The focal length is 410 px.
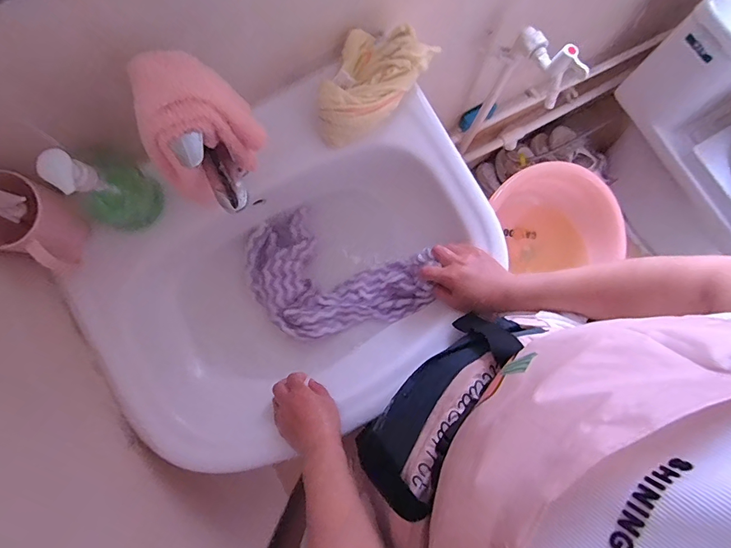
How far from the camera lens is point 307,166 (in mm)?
625

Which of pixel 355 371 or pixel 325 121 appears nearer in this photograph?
pixel 325 121

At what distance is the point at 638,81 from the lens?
3.489 feet

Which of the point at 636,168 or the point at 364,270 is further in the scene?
the point at 636,168

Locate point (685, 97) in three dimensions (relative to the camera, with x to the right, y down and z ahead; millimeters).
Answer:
(797, -441, 1021)

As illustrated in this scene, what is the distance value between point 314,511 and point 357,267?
0.364 meters

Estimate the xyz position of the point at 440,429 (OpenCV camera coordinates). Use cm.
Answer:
(6.8, 14.1, 37.2)

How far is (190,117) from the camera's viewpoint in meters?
0.367

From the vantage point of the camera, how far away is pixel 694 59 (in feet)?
3.082

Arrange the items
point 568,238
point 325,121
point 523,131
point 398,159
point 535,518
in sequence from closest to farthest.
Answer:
1. point 535,518
2. point 325,121
3. point 398,159
4. point 568,238
5. point 523,131

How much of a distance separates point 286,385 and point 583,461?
1.442 feet

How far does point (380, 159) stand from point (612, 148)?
1268 millimetres

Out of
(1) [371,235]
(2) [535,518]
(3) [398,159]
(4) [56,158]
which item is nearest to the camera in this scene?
(2) [535,518]

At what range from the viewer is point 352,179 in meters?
0.638

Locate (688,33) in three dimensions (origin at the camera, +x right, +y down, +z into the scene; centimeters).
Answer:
(70.9, -52.8, 89.9)

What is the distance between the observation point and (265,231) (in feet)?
2.195

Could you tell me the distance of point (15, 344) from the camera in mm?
553

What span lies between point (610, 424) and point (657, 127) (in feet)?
4.135

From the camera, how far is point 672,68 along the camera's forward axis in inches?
38.85

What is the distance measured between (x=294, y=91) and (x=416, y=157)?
190 millimetres

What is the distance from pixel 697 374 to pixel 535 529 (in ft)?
0.392

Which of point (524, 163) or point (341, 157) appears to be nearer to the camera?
point (341, 157)

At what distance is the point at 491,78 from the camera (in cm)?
98.8
